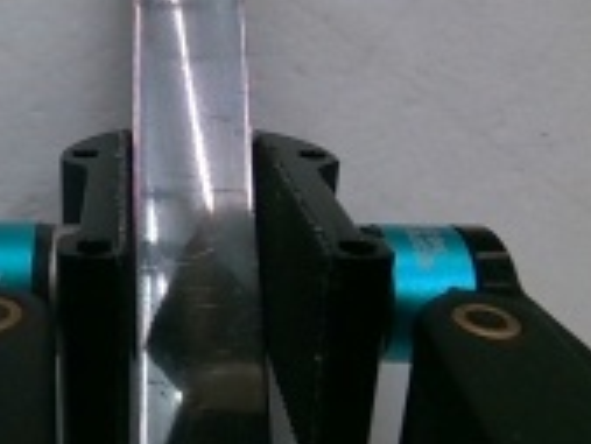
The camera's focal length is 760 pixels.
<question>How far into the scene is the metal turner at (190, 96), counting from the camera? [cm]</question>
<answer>~10.2 cm</answer>
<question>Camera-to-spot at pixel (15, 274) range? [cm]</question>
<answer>~7.1 cm</answer>
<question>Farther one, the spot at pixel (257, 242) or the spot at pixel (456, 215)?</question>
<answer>the spot at pixel (456, 215)</answer>
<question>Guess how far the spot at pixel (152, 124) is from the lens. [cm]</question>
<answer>~9.9 cm</answer>
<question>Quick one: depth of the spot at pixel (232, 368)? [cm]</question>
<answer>~8.6 cm</answer>
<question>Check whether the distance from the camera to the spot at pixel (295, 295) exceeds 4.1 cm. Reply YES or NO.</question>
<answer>YES</answer>
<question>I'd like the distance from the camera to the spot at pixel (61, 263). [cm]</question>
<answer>~6.9 cm</answer>
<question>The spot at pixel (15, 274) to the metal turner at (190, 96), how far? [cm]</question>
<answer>~4.1 cm</answer>
